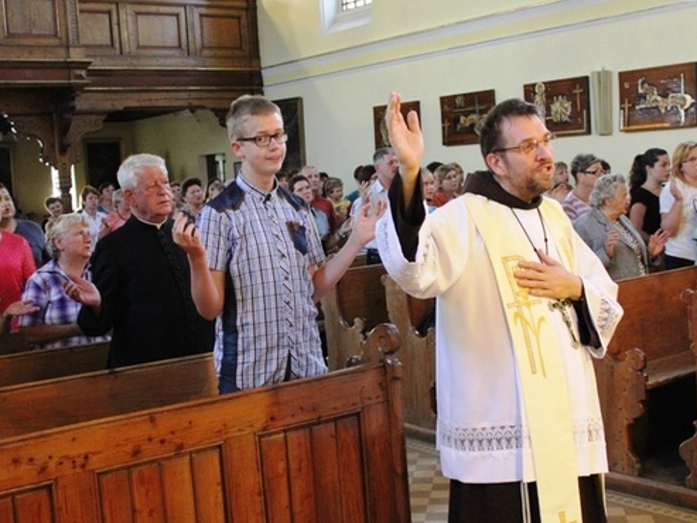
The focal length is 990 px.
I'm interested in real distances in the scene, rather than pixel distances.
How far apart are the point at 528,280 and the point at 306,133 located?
11584 millimetres

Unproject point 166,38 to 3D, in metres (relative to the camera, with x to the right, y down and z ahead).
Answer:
(-2.51, -3.07, 13.57)

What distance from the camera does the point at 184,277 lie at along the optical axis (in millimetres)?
3829

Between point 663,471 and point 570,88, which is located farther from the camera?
point 570,88

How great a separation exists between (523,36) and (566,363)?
27.9 ft

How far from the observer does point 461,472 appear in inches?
108

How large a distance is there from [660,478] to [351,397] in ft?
8.40

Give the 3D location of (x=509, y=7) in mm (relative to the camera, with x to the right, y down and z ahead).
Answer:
(1776, -2796, 10867)

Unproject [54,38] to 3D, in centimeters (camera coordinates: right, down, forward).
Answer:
(-353, -267, 1182)

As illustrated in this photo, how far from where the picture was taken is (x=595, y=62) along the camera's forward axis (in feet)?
33.0

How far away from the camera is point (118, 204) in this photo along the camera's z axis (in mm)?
7930

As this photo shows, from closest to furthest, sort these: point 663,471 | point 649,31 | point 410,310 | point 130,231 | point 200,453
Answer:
point 200,453
point 130,231
point 663,471
point 410,310
point 649,31

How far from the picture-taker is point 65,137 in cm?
1233

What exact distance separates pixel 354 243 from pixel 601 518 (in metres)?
1.12

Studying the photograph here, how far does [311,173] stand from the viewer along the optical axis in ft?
32.9

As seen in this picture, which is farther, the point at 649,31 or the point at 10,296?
the point at 649,31

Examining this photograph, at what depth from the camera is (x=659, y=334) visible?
18.2 feet

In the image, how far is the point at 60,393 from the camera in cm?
352

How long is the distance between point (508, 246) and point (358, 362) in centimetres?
76

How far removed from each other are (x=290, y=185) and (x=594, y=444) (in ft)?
22.6

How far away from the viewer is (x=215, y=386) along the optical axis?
390cm

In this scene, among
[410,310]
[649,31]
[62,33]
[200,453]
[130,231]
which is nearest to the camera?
[200,453]

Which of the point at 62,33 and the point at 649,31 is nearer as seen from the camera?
the point at 649,31
